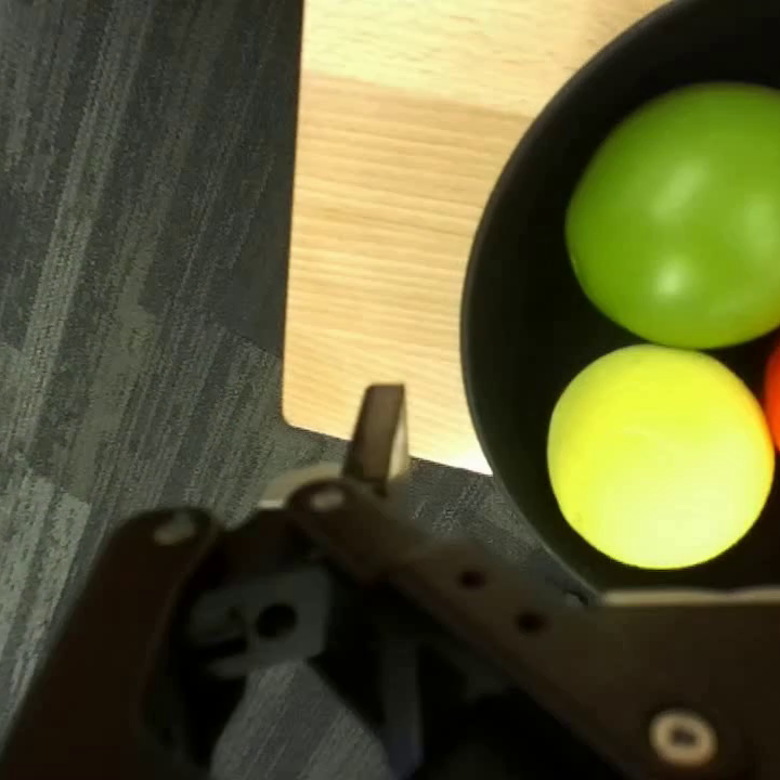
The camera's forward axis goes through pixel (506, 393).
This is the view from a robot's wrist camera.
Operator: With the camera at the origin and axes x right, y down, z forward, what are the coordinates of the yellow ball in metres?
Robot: (0.038, 0.015, 0.188)
